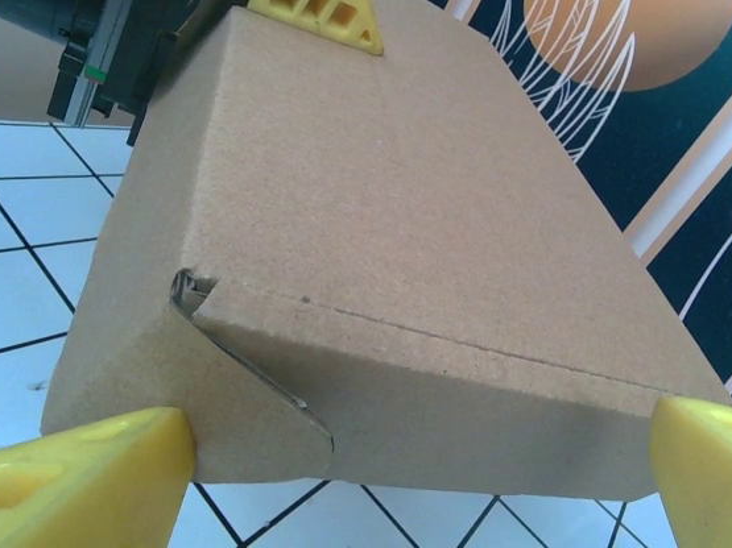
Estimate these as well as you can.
### For alignment with the brown corrugated cardboard sheet @ (380, 228), how much vertical motion in the tool frame does the gripper need? Measure in cm. Return JSON. Count up as positive.
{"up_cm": 2.2}

### Lateral shift needed to align the end effector with the brown corrugated cardboard sheet @ (380, 228)? Measure in cm. Return JSON. Use signs: + is left.
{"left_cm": 0.8}

### Along the gripper's forward direction, how far do the fingertips have left to the brown corrugated cardboard sheet @ (380, 228)? Measure in cm. Return JSON.
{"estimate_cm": 3.7}

